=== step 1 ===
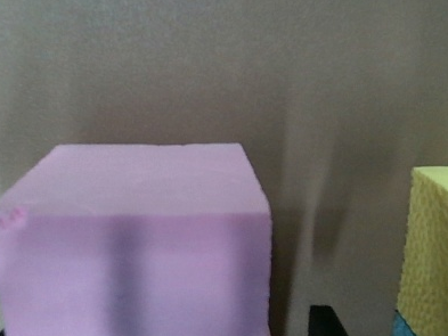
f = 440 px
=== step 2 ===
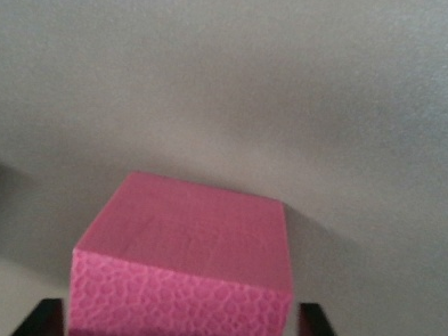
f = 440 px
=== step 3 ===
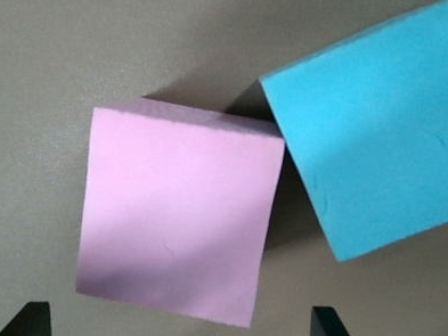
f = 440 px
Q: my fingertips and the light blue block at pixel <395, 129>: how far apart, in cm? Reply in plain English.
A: approx 10.3 centimeters
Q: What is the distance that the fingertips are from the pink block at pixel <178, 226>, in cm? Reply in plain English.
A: That's about 5.0 centimeters.
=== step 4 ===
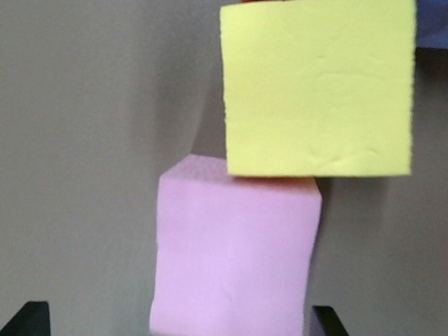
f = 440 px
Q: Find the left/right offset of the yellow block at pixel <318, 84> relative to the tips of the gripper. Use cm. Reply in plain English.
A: Close to 4.6 centimeters right.
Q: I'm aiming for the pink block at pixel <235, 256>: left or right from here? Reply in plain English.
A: That's right.
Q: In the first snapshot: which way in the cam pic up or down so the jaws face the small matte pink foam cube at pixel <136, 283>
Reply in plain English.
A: It has to go up to point at the small matte pink foam cube at pixel <136, 283>.
